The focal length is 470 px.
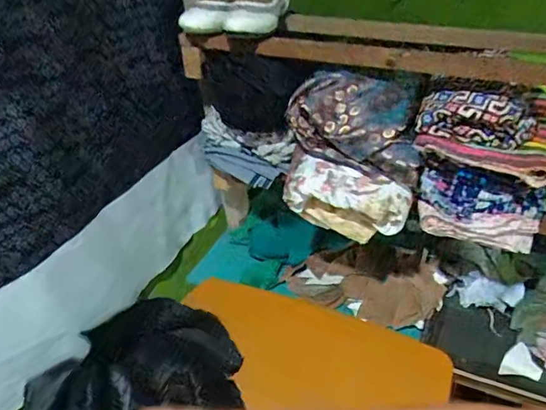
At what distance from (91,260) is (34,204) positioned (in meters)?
0.167

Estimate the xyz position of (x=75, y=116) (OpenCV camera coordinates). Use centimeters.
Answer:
(-32.3, -14.6, 77.5)

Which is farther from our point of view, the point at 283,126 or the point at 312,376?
the point at 283,126

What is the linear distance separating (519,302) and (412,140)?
0.397 meters

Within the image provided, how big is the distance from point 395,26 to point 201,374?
0.668m

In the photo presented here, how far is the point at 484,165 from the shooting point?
66.9cm

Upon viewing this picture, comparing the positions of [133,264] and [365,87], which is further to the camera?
[133,264]

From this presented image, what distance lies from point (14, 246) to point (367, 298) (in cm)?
64.2

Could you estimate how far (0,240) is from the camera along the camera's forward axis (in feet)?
2.294

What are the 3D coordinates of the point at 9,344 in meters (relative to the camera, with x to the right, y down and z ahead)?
(-0.418, 0.222, 0.755)

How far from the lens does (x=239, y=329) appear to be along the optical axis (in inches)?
30.12

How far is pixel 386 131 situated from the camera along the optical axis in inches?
28.27

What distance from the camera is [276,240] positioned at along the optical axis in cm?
109.2

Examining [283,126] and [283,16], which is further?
[283,16]

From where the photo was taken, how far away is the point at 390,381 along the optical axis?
0.704 m

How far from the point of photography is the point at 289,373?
2.391 feet

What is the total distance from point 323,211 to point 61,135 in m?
0.441

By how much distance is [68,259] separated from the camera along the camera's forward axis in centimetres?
82.3

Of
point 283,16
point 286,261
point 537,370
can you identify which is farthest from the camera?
point 286,261

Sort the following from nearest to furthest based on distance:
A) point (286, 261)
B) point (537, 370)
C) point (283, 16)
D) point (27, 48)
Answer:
point (27, 48), point (537, 370), point (283, 16), point (286, 261)

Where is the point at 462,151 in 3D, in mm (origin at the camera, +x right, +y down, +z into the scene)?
(284, -80, 692)

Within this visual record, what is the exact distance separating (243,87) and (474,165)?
0.407 meters

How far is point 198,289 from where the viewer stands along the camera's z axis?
809 mm
